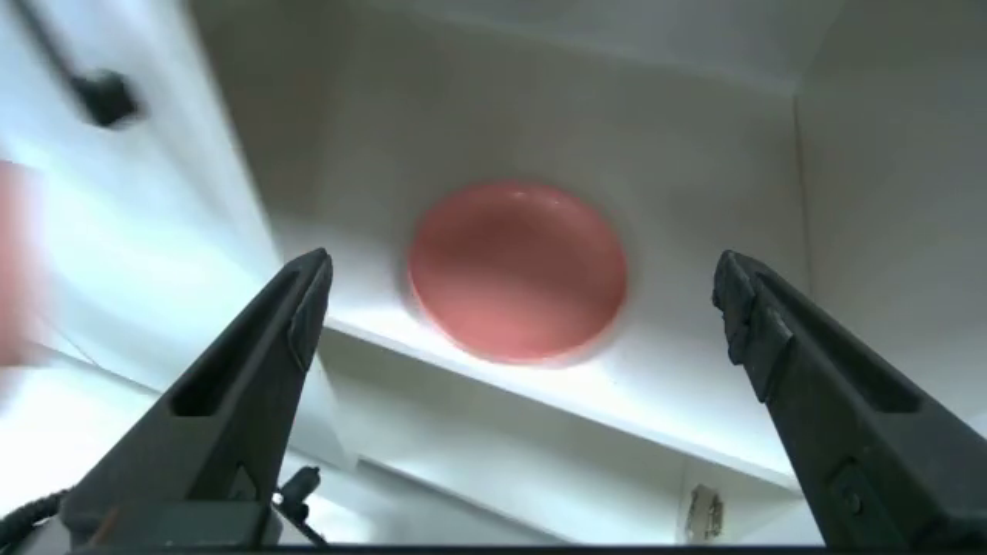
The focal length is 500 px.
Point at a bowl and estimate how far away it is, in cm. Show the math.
Location: (517, 270)
Endpoints: (407, 273), (626, 273)
Apparent size = 626 - 407 = 219 px
Physical size ≈ 15.9 cm
Distance from the camera = focal length * physical size / apparent size = 500 * 15.9 / 219 = 36.3 cm
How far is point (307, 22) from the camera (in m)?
0.58
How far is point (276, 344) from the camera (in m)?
0.09
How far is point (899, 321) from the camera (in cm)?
27.0
